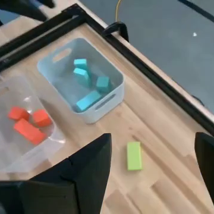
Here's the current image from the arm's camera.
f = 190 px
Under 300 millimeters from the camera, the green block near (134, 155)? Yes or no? no
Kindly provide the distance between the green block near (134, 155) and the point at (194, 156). around 13.5 centimeters
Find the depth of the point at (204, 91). around 139.5 centimeters
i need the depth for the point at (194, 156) around 40.6 centimeters
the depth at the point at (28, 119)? around 52.3 centimeters
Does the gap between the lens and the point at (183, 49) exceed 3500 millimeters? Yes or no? no
